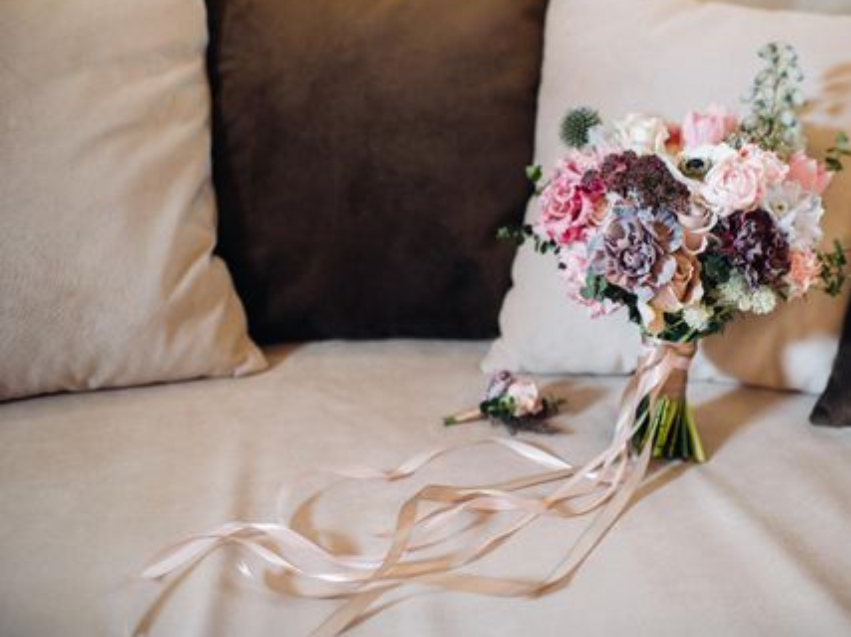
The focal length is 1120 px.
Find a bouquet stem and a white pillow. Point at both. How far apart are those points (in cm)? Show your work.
Bouquet stem: at (670, 417), depth ≈ 118.5 cm
White pillow: at (674, 82), depth ≈ 127.8 cm
Difference in the image plane ≈ 37.3 cm
Depth difference = 127.8 - 118.5 = 9.3 cm
Total distance = √(difference in the image plane² + depth difference²) = √(37.3² + 9.3²) = 38.4 cm
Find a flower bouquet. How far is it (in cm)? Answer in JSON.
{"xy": [696, 227], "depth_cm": 105.4}
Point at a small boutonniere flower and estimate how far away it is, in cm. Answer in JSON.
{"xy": [511, 405], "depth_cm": 121.3}
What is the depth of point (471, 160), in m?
1.36
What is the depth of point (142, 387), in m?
1.27
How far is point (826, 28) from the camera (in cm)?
129.5
